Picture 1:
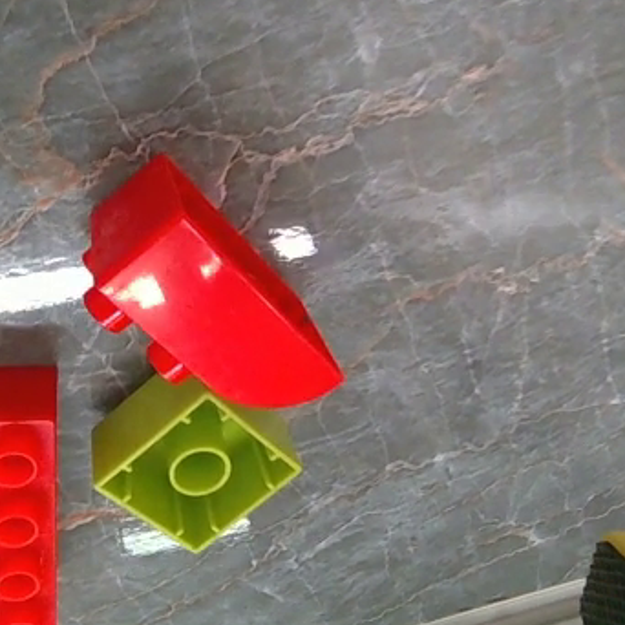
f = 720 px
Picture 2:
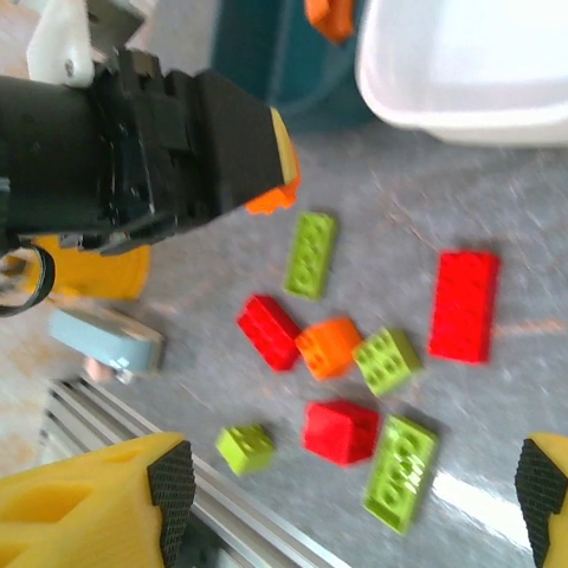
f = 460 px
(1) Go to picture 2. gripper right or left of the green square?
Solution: left
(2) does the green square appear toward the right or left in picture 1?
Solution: left
